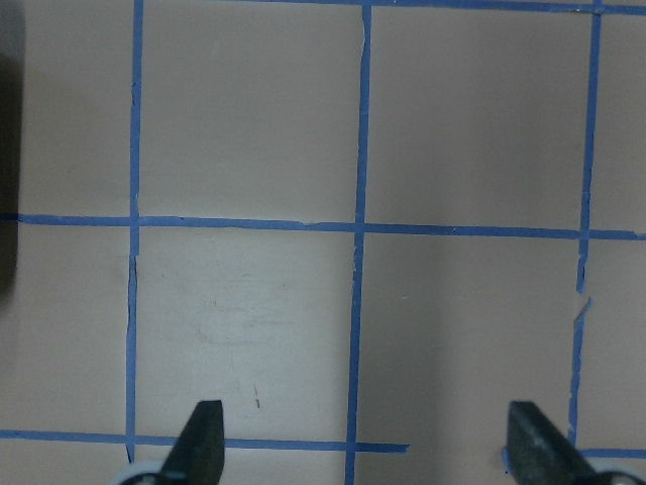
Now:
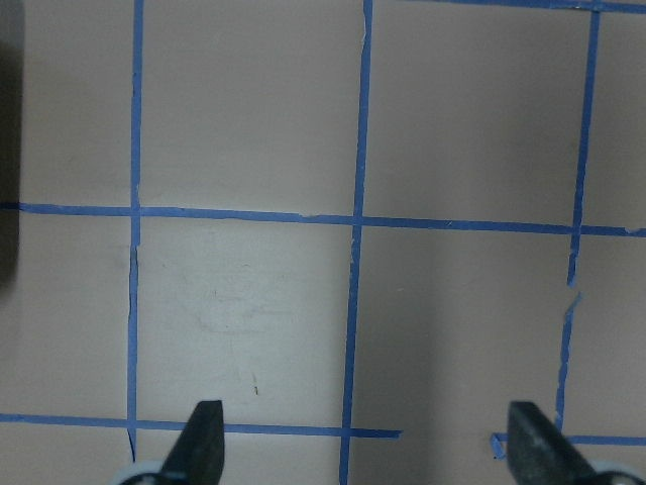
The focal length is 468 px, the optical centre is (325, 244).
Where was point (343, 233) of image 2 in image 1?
[345, 241]
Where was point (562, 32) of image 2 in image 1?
[563, 35]
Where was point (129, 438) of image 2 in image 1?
[128, 454]
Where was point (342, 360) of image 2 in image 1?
[346, 371]
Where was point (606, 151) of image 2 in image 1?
[612, 153]
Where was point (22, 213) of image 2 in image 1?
[21, 224]
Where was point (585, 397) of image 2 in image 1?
[599, 408]
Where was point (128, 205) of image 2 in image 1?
[127, 215]
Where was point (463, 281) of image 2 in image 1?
[469, 288]
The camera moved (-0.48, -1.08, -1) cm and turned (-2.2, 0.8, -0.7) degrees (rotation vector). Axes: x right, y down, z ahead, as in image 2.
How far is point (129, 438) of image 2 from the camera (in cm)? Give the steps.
Same point in image 1: (128, 454)
Lens distortion: small
Without the rotation = (128, 454) rotated by (2.2, -0.8, 0.7) degrees = (121, 432)
Disparity in x = 121 - 129 = -8 px, too small to triangulate
Estimated depth ~ 53.2 cm
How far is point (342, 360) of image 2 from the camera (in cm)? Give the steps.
Same point in image 1: (346, 371)
Lens distortion: small
Without the rotation = (346, 371) rotated by (2.2, -0.8, 0.7) degrees = (338, 352)
Disparity in y = 352 - 360 = -8 px, too small to triangulate
Estimated depth ~ 52.6 cm
